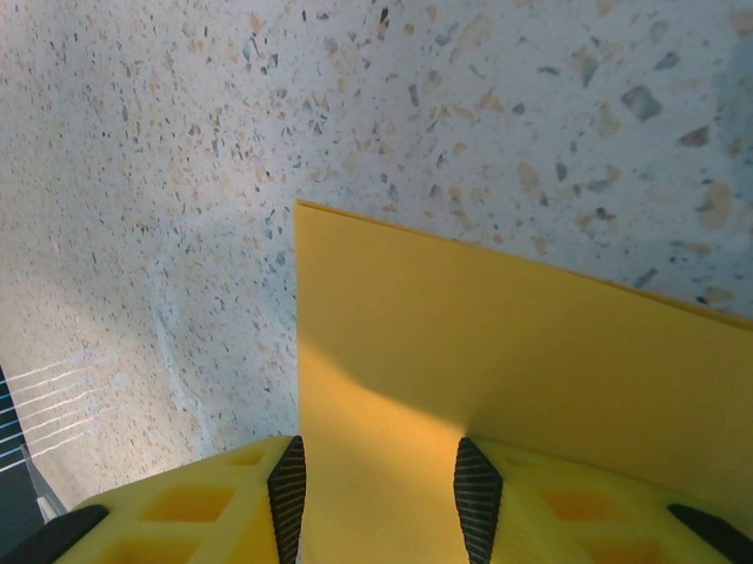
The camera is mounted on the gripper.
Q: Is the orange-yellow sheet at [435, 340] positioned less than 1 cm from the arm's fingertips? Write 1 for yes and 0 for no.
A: 0
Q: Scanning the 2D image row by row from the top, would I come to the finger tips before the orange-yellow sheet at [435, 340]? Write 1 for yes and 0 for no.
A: 0
